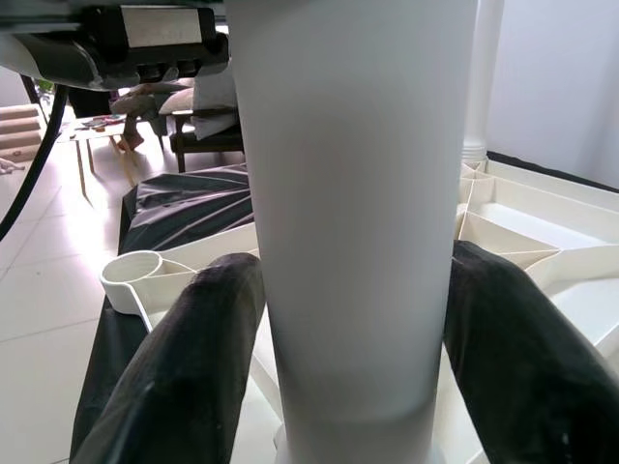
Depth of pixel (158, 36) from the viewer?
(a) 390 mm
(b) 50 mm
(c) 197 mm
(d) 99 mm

(d) 99 mm

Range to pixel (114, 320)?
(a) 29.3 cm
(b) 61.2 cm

(a) 29.3 cm

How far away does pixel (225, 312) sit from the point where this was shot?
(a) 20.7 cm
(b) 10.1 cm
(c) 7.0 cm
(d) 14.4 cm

(c) 7.0 cm

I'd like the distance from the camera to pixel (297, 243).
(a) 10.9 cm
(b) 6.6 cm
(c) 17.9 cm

(b) 6.6 cm

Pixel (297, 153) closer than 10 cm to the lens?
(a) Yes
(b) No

(a) Yes

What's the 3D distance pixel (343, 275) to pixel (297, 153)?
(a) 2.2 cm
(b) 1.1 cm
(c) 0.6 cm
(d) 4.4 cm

(a) 2.2 cm

